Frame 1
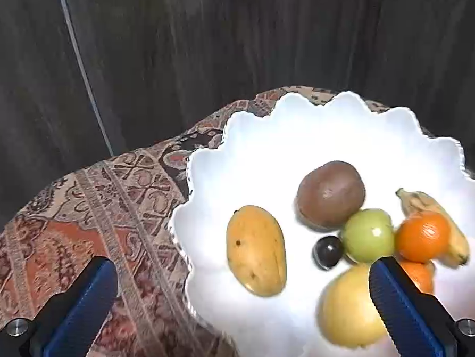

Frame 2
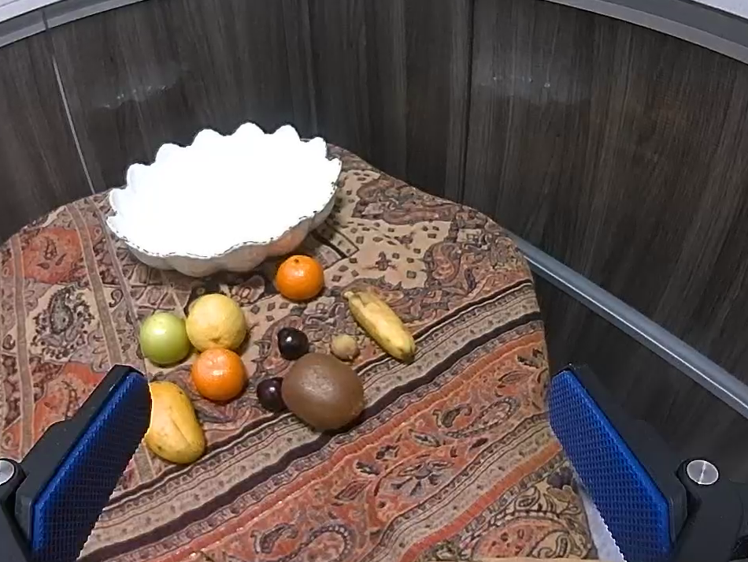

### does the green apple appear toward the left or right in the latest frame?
left

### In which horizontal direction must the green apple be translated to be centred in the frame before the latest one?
left

